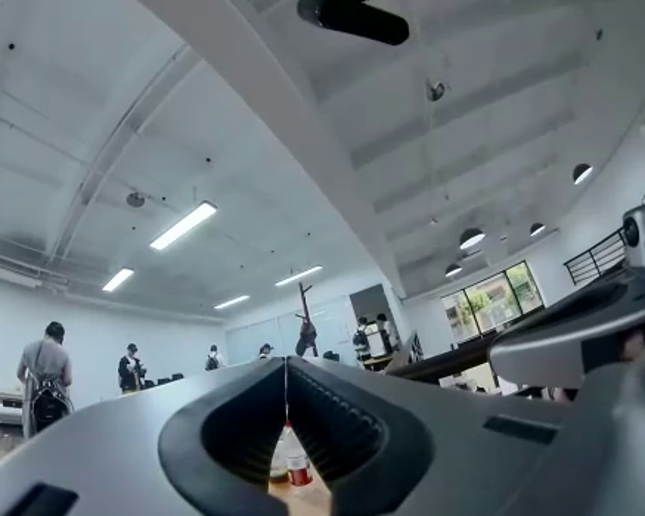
Query: I'm trying to tell which is farther from the camera, the spot at (x=428, y=214) or the spot at (x=129, y=257). Reply in plain English.
Result: The spot at (x=428, y=214), it's more distant.
Query: Could you work out the distance between the spot at (x=129, y=257) and the spot at (x=223, y=236)? Reply in plain English.
Result: It comes to 2.1 m.
Query: Compute the norm of the vector from the spot at (x=428, y=214) to the spot at (x=126, y=133). Reply in plain English.
Result: I get 5.9 m.
Query: What distance is the spot at (x=223, y=236) from the camera at? Reply in plain English.
Result: It's roughly 3.9 m from the lens.
Query: Report the depth value at the spot at (x=126, y=133). Reply in plain English.
Result: I'd estimate 1.5 m.
Query: Please determine whether the spot at (x=341, y=354) is closer to the camera than the spot at (x=112, y=232). Write 1 for yes and 0 for no.
Result: 0
